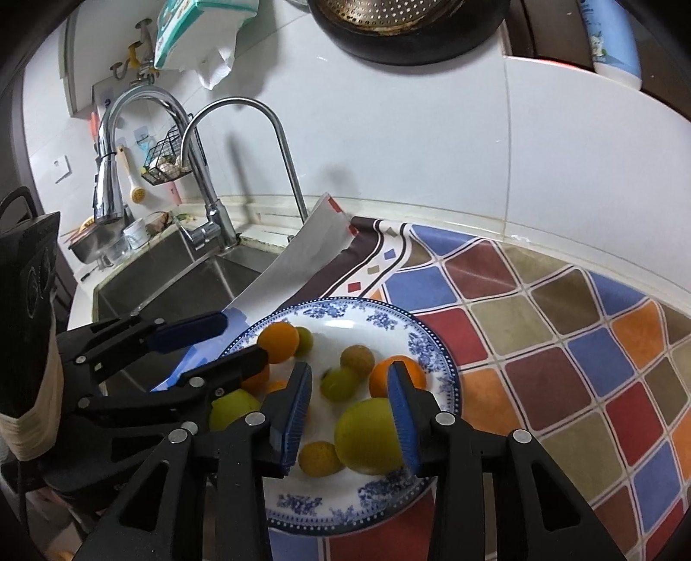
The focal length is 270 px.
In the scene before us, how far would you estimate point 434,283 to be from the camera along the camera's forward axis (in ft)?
0.945

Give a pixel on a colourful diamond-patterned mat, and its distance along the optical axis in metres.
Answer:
[561, 327], 0.201 metres

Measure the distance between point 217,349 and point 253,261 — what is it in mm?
205

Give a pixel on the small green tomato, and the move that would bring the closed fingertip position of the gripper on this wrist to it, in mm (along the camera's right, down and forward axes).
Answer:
(340, 383), offset (-7, 28, 61)

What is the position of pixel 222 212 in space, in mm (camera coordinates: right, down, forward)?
(-253, -168, 469)

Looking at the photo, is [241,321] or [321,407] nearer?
[321,407]

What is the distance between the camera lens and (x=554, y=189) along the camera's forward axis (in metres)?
0.192

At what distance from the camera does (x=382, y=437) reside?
13.0 centimetres

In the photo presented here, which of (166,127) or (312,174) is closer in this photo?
(312,174)

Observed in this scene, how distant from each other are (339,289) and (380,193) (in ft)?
0.473

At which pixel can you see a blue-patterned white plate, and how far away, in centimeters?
(427, 345), 21.2 centimeters

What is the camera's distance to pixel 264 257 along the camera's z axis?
442 mm

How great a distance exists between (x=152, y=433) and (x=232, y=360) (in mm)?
60

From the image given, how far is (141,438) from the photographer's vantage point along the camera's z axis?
2.62 inches

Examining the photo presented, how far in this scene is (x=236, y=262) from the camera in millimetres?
460

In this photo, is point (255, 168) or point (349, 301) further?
point (255, 168)

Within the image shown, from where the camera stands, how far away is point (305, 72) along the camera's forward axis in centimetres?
26.3

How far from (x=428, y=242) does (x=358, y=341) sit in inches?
5.88

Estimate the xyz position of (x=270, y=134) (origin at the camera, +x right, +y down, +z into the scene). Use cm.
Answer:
(-13.5, -27.7, 37.9)

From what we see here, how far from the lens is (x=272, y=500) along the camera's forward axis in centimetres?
13.3
